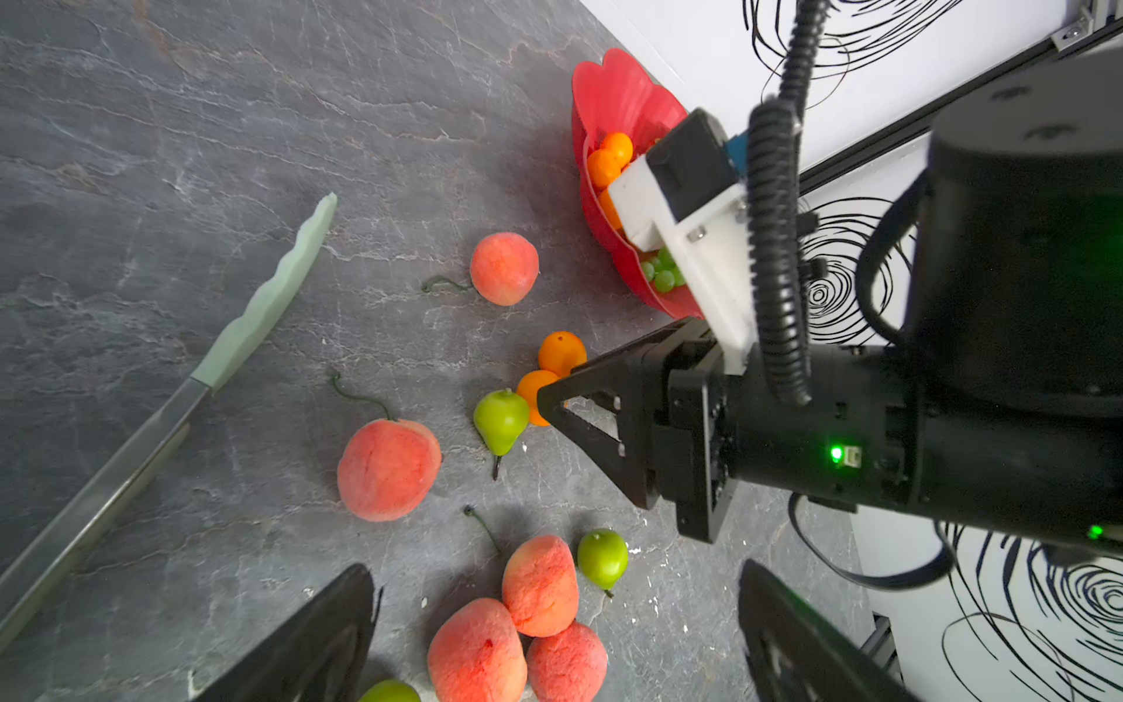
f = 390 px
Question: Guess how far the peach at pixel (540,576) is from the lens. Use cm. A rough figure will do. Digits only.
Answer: 19

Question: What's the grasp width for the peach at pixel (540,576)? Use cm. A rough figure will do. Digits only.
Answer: 4

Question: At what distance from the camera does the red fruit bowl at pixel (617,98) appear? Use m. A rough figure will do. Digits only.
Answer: 0.38

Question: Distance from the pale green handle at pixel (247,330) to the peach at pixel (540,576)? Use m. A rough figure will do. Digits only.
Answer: 0.16

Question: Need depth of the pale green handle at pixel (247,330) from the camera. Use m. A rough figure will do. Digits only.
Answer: 0.14

